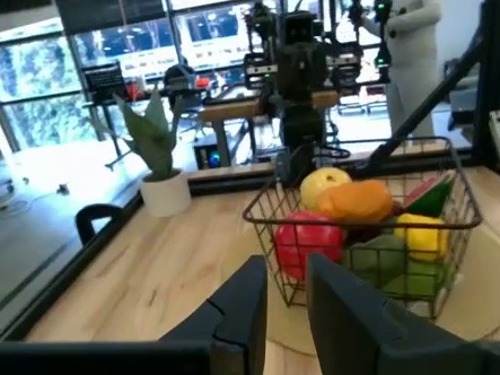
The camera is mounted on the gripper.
### Sideways adjustment for the watermelon slice at [423, 202]?
A. left by 20 cm
B. right by 20 cm
B

### Along the gripper's forward direction, how far do the fingertips have left to the watermelon slice at [423, 202]?
A. 32 cm
B. 20 cm
A

